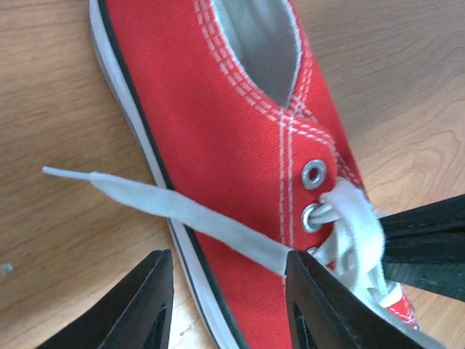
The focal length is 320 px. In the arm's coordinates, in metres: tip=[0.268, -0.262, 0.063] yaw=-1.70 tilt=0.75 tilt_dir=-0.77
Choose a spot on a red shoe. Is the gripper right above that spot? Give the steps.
Red shoe: pixel (208, 64)
Where the gripper would land: (201, 258)
Error right in the image ≈ -0.011 m, after correcting for the viewing angle (in raw pixels, the point is right of the landing spot)
Error up in the image ≈ 0.060 m
Image right, in the arm's axes = (cos(yaw), sin(yaw)) = (cos(-1.70), sin(-1.70)) = (-0.129, -0.992)
Image up, in the arm's axes = (-sin(yaw), cos(yaw)) = (0.992, -0.129)
Move = error right × image right + error up × image up = -0.011 × (-0.129, -0.992) + 0.060 × (0.992, -0.129) = (0.061, 0.003) m
New position = tip + move = (0.268, -0.262) + (0.061, 0.003) = (0.329, -0.259) m
Length of the move = √(0.061² + 0.003²) = 0.061 m
Lined up (within 0.02 m)? 0.061 ≥ 0.02, so no
